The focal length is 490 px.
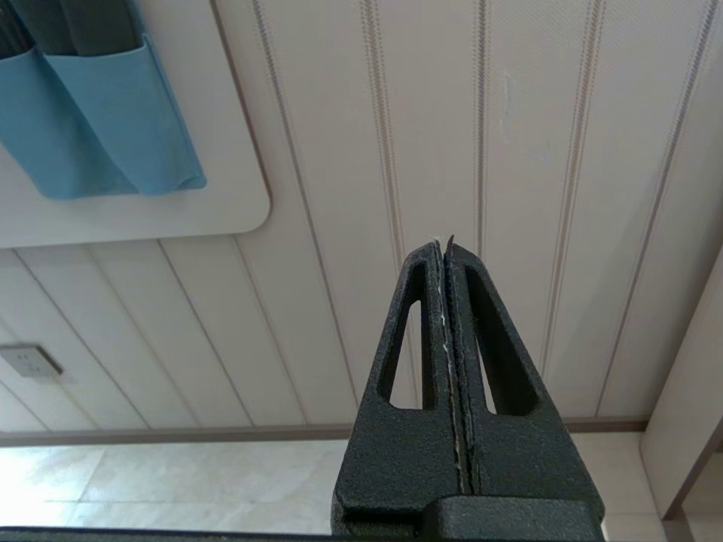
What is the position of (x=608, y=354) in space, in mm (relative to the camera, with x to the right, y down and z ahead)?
(448, 151, 846)

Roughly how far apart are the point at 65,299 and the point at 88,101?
1.452 feet

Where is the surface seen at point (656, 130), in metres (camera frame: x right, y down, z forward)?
(0.371, -0.177, 0.584)

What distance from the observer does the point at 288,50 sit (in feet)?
1.899

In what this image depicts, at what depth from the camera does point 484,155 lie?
63.5cm

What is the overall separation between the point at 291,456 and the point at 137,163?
2.331 ft

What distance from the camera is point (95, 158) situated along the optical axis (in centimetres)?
65.6

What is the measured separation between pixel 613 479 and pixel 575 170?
661 mm

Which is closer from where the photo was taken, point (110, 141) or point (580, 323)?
point (110, 141)

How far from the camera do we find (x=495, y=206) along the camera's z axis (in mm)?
683

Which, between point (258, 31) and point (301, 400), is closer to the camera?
point (258, 31)

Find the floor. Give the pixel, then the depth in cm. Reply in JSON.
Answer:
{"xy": [7, 482], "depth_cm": 119.6}

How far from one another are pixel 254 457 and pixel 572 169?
0.879 metres

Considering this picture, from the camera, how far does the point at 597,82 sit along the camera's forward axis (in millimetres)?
559

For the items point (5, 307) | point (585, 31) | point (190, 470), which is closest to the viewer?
point (585, 31)

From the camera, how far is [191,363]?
974mm

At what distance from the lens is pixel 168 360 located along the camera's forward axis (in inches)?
38.30

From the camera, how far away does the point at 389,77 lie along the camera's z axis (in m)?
0.585
